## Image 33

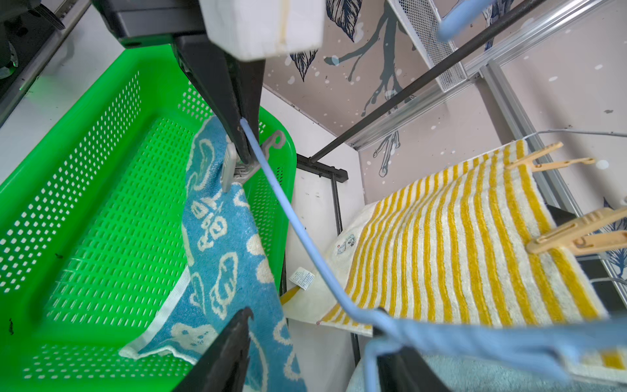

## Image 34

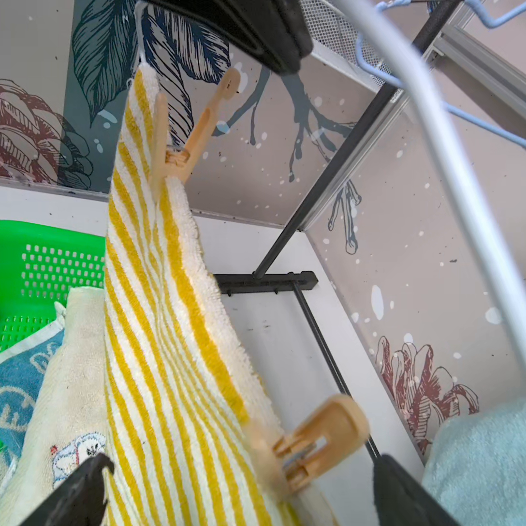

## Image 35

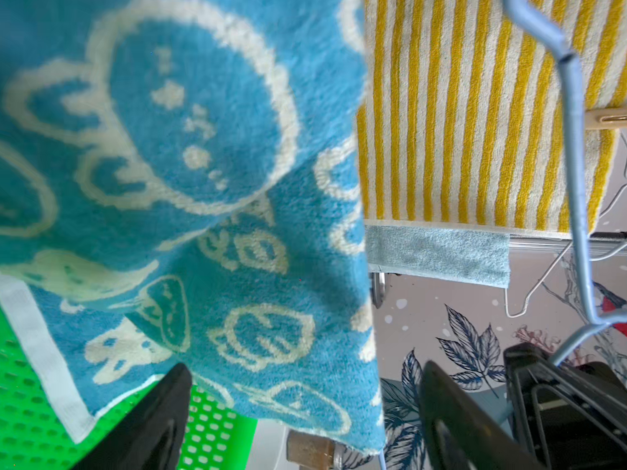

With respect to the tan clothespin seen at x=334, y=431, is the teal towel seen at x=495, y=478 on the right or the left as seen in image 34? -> Right.
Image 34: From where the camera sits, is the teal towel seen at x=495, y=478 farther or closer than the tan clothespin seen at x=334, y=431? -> Farther.
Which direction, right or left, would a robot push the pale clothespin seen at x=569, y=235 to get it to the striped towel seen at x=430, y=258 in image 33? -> Left.
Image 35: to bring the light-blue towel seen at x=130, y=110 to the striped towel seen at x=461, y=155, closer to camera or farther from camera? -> Farther.
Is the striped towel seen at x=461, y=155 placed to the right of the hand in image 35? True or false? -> True.
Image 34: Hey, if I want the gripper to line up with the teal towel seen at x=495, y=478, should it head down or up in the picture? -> Down.
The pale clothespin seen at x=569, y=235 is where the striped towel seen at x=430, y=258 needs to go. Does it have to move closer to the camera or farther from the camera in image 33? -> Closer.
